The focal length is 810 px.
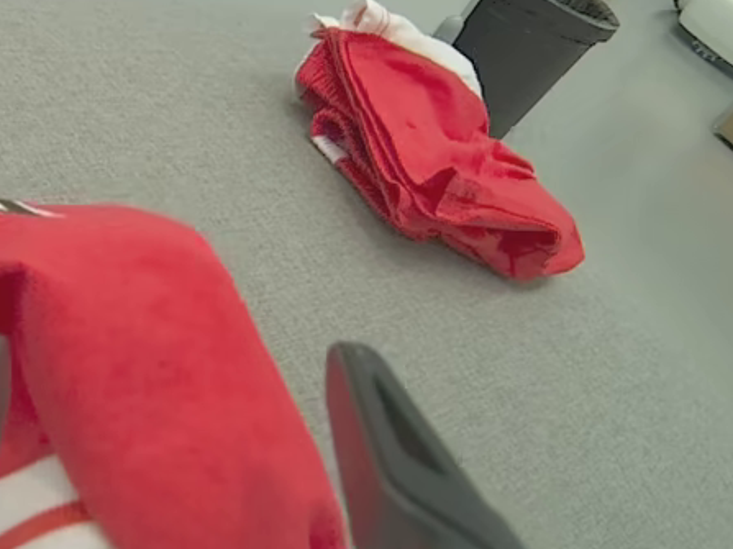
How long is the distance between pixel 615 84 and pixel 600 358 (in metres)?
2.159

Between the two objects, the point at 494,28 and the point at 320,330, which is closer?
the point at 320,330

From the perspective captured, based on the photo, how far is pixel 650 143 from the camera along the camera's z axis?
7.396 ft

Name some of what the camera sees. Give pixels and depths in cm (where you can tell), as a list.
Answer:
- dark bin (527,30): 131.3 cm
- garment (143,415)

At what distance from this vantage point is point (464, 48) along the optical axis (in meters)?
1.339

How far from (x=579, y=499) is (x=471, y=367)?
0.073 metres

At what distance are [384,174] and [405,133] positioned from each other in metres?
0.030

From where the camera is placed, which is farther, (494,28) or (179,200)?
(494,28)

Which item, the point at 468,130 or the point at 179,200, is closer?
the point at 179,200

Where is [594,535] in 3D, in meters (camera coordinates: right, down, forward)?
(0.096, 0.113, 0.377)

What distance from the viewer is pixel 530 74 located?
4.475 feet

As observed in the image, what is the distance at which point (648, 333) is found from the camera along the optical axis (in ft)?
1.799

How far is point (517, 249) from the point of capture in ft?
1.479

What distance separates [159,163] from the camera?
0.356 meters

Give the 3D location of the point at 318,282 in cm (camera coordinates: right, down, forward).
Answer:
(-2.1, 0.3, 36.2)

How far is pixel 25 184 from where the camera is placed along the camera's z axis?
0.959 ft

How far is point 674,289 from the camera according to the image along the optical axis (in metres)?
1.715

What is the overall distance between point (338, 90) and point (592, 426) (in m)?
0.214
